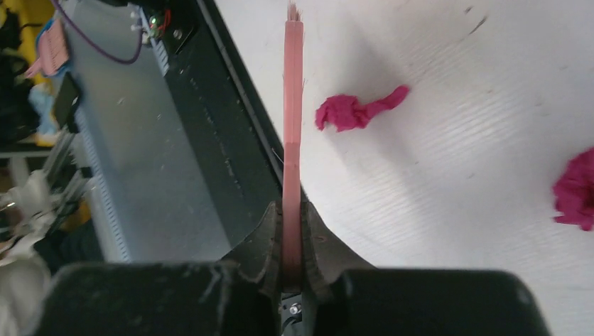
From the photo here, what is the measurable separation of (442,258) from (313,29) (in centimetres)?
27.8

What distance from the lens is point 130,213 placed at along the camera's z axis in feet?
2.105

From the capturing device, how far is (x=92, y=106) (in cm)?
70.5

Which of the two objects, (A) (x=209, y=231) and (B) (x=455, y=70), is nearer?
(B) (x=455, y=70)

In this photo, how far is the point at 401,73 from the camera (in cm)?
29.8

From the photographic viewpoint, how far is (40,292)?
86.6 cm

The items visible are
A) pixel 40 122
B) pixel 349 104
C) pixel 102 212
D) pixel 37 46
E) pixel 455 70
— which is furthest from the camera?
pixel 40 122

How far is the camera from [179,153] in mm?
520

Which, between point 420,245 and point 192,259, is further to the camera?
point 192,259

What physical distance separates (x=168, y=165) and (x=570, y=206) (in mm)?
536

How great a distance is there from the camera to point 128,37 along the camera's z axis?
58.5 centimetres

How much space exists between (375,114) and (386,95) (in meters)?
0.023

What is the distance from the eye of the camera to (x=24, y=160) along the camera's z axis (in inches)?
87.30

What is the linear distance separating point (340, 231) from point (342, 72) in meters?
0.177

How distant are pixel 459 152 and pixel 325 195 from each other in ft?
0.487

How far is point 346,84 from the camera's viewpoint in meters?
0.332

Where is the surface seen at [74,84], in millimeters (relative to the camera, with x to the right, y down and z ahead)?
(-539, -203, 738)

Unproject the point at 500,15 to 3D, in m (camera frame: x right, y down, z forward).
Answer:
(0.166, -0.124, 0.249)

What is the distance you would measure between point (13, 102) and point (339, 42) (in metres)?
2.603

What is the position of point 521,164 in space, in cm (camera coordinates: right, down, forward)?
(18.3, -0.3, 24.8)

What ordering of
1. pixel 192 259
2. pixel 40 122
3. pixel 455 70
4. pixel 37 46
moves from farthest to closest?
pixel 40 122 > pixel 37 46 > pixel 192 259 > pixel 455 70

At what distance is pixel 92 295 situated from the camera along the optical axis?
3.2cm

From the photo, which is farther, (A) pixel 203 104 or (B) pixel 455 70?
(A) pixel 203 104
